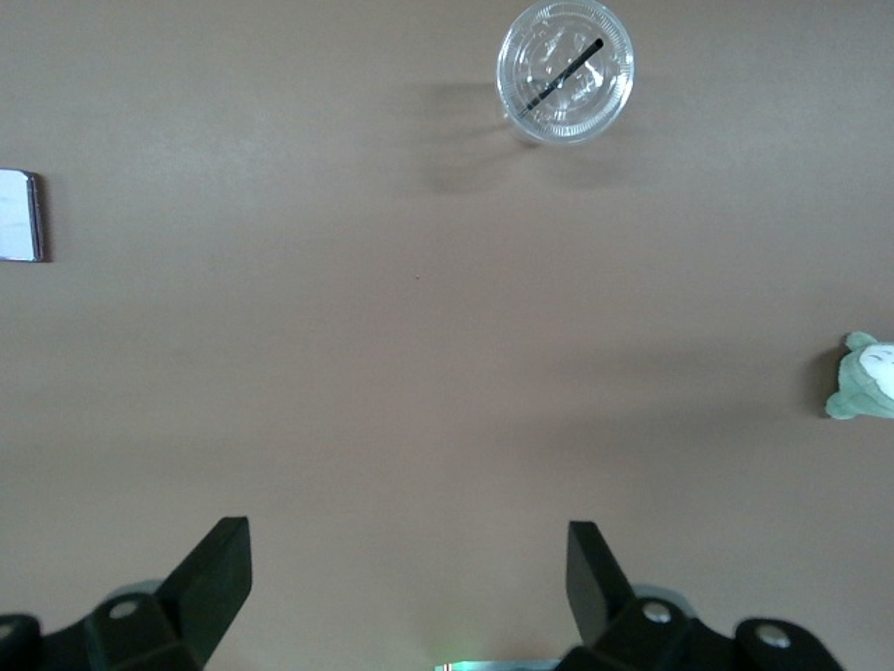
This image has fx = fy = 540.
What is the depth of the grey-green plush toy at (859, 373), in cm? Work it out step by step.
Physical size ≈ 8.6 cm
Endpoints: (859, 333), (859, 414)
Size in the image = 414 − 333 = 81 px
Depth = focal length × physical size ÷ size in the image = 540 × 8.6 ÷ 81 = 57.3 cm
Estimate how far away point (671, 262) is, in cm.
55.2
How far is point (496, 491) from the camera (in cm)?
60.2
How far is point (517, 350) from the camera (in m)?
0.569
